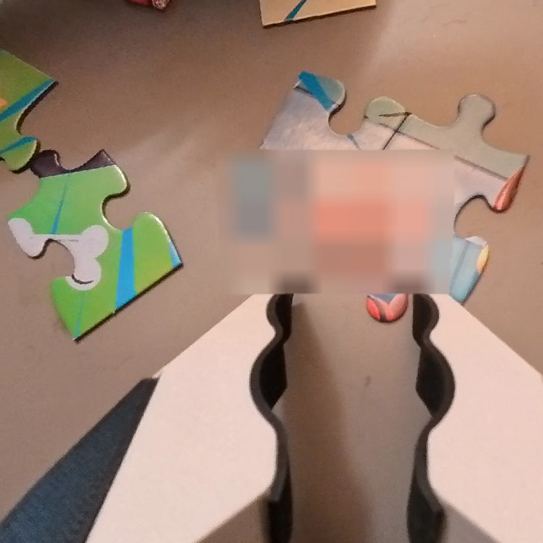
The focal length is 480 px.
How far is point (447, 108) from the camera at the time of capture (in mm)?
168

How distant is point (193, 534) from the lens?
0.064m

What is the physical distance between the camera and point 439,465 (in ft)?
0.225

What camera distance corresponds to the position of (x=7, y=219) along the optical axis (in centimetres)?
20.3
